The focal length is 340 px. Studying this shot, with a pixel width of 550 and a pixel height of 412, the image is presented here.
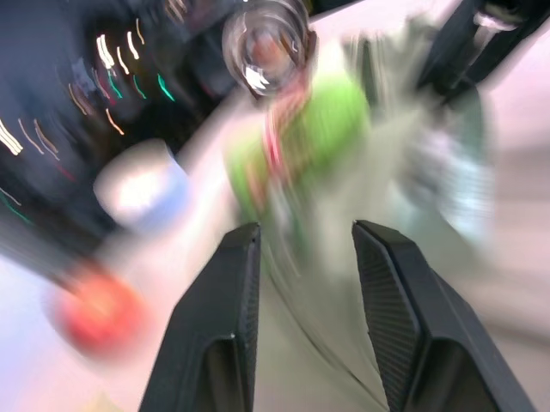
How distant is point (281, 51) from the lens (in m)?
0.610

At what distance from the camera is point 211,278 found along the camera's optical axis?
70mm

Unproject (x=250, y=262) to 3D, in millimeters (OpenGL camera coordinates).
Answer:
(-6, -12, -76)

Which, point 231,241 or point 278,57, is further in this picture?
point 278,57

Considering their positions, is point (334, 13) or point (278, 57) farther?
point (334, 13)

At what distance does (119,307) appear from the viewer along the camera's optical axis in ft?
1.241

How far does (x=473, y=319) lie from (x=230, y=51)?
0.650 m

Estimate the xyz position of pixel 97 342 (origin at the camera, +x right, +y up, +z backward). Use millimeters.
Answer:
(-199, -152, -377)

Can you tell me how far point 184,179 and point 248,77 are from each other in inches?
9.74

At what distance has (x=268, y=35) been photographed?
60.1 centimetres

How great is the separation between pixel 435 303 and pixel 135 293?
399 mm

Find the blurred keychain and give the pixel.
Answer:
(319, 137)

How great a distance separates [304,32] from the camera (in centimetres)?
59.4

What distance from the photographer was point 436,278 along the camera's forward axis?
0.067 m

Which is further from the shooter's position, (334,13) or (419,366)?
(334,13)

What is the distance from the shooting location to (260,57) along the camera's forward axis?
2.070ft

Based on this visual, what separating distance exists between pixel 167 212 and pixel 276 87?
31.2 cm

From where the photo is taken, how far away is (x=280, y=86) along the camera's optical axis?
2.100 ft
